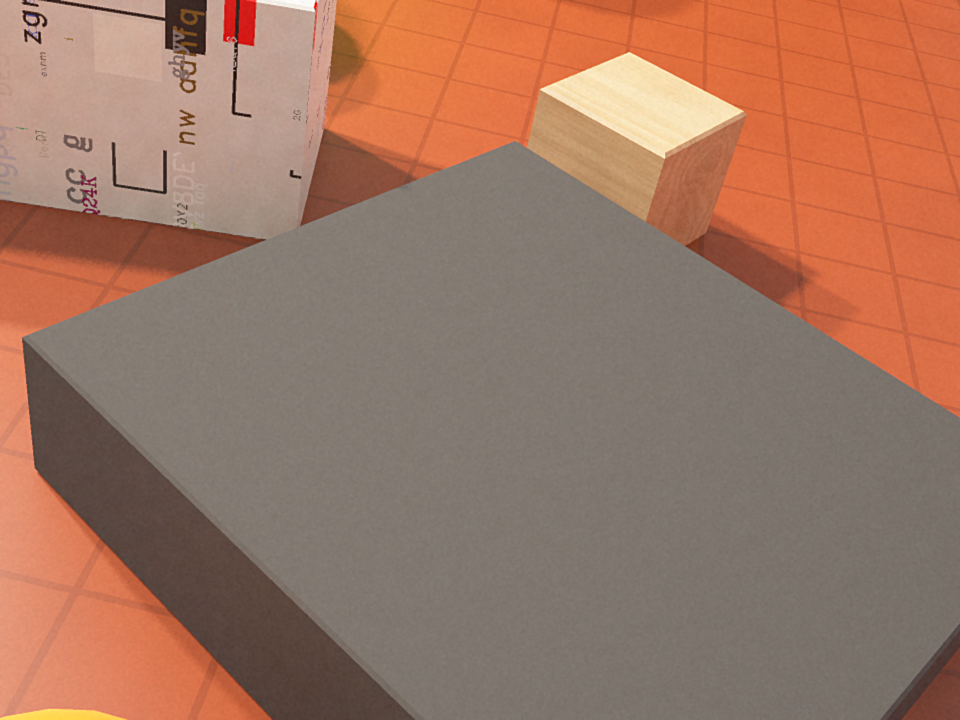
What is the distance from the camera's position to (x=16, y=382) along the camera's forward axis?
0.961 ft

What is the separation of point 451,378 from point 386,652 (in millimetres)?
73

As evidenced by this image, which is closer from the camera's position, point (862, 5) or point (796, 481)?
point (796, 481)

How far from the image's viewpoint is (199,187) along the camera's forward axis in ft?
1.12

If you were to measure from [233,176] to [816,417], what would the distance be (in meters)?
0.17

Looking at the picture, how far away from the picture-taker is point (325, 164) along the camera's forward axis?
39.2 centimetres

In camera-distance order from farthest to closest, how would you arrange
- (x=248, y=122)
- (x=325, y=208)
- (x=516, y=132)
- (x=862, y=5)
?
(x=862, y=5), (x=516, y=132), (x=325, y=208), (x=248, y=122)

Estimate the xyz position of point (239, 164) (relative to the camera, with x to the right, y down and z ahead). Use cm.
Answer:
(-6.8, -5.5, 33.8)

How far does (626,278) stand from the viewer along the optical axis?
29.9cm

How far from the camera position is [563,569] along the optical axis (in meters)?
0.22

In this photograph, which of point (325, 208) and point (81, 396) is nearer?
point (81, 396)

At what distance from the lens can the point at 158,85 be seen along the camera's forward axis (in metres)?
0.32

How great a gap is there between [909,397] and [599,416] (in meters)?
0.08

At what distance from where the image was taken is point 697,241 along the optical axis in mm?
395

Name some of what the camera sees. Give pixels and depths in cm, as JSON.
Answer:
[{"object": "cube", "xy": [641, 141], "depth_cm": 34.3}]

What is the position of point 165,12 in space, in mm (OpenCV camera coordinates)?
(-81, -90, 309)

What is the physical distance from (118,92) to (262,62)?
41 mm

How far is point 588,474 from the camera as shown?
0.24m
